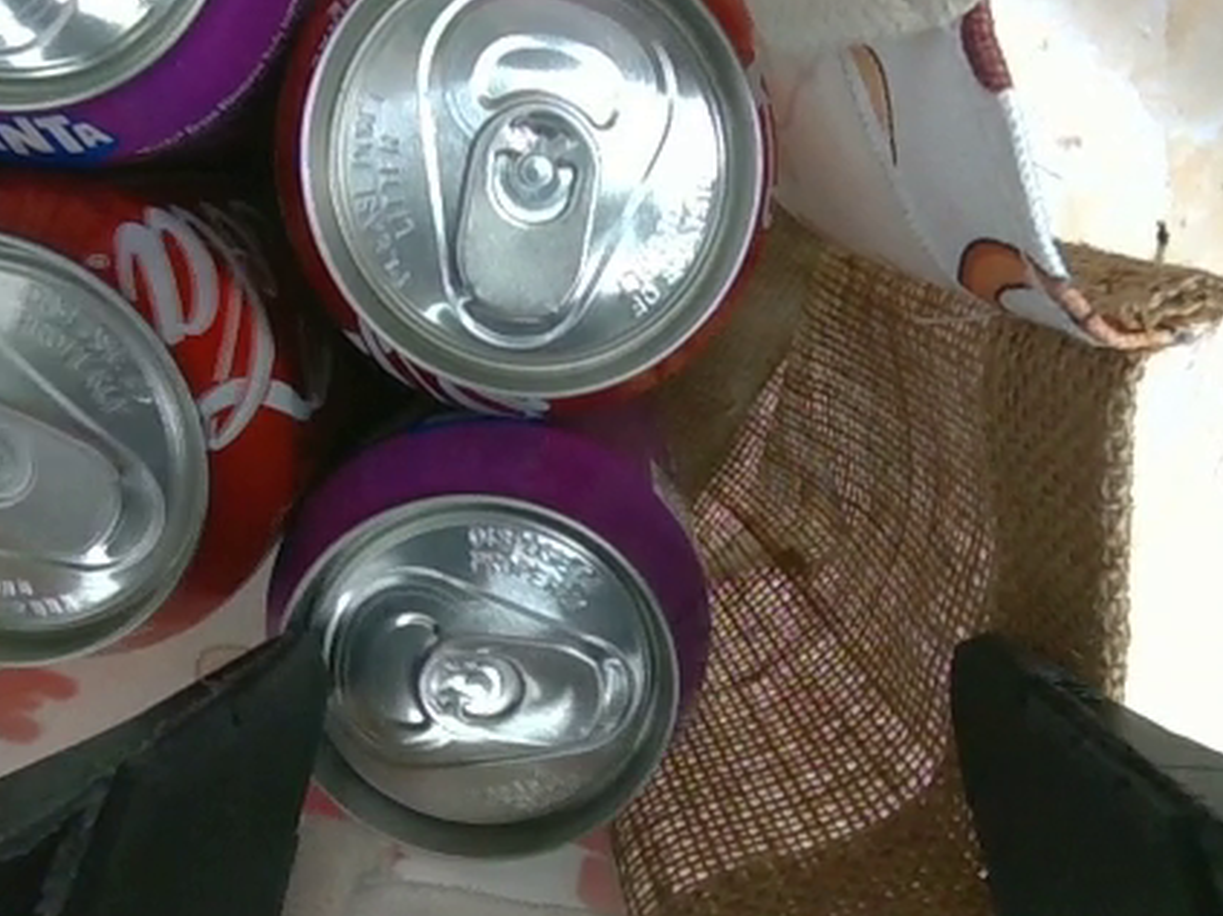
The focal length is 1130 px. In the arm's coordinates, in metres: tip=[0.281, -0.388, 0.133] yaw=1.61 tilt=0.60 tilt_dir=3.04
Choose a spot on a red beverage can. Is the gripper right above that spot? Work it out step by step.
Red beverage can: pixel (521, 151)
Spot straight below the gripper: (637, 667)
Error right in the image ≈ -0.013 m
Error up in the image ≈ 0.065 m
Image right, in the arm's axes = (cos(yaw), sin(yaw)) = (cos(1.61), sin(1.61)) = (-0.039, 0.999)
Image up, in the arm's axes = (-sin(yaw), cos(yaw)) = (-0.999, -0.039)
Move = error right · image right + error up · image up = -0.013 · (-0.039, 0.999) + 0.065 · (-0.999, -0.039) = (-0.064, -0.016) m
Target = tip + move = (0.281, -0.388) + (-0.064, -0.016) = (0.217, -0.404) m
Distance to move = √((-0.064)² + (-0.016)²) = 0.066 m
Lined up (within 0.02 m)? 0.066 ≥ 0.02, so no
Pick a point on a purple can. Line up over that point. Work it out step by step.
Purple can: pixel (490, 579)
Spot straight below the gripper: (637, 667)
Error right in the image ≈ -0.018 m
Error up in the image ≈ 0.018 m
Image right, in the arm's axes = (cos(yaw), sin(yaw)) = (cos(1.61), sin(1.61)) = (-0.039, 0.999)
Image up, in the arm's axes = (-sin(yaw), cos(yaw)) = (-0.999, -0.039)
Move = error right · image right + error up · image up = -0.018 · (-0.039, 0.999) + 0.018 · (-0.999, -0.039) = (-0.017, -0.019) m
Target = tip + move = (0.281, -0.388) + (-0.017, -0.019) = (0.264, -0.407) m
Distance to move = √((-0.017)² + (-0.019)²) = 0.025 m
Lined up already (within 0.02 m)? 0.025 ≥ 0.02, so no
